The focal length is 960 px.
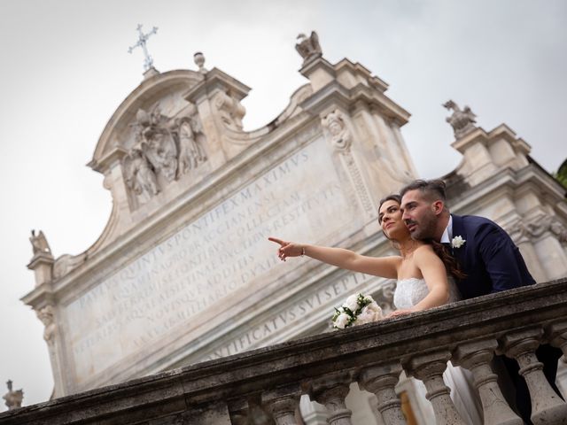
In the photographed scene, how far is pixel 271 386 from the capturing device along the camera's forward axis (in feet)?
15.1

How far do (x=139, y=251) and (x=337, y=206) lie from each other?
5317 mm

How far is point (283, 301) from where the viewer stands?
17.6 meters

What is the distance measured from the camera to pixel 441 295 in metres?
5.13

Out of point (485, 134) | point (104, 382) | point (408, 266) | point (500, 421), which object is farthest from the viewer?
point (104, 382)

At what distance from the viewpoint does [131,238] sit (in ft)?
69.3

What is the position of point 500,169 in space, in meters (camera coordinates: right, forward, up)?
(3.76, 16.66, 0.75)

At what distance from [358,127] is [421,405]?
5.86 metres

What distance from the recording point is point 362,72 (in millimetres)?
19469

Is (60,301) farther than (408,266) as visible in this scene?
Yes

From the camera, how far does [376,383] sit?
467 centimetres

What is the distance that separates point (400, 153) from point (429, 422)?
6068 mm

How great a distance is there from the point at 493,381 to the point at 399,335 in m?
0.50

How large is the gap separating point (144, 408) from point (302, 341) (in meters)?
0.81

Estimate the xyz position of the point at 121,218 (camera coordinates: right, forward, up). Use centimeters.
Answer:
(-370, 2194, -13)

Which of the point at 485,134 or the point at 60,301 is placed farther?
the point at 60,301

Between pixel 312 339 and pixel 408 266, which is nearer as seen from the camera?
pixel 312 339

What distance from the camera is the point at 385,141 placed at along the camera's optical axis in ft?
61.0

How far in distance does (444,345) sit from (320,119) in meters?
14.1

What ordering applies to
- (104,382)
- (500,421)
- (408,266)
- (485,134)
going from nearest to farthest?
(500,421) < (408,266) < (485,134) < (104,382)

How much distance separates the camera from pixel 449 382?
5.02 meters

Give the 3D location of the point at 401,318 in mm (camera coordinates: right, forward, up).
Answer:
(581, 4719, -520)

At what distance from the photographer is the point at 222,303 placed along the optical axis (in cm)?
1909
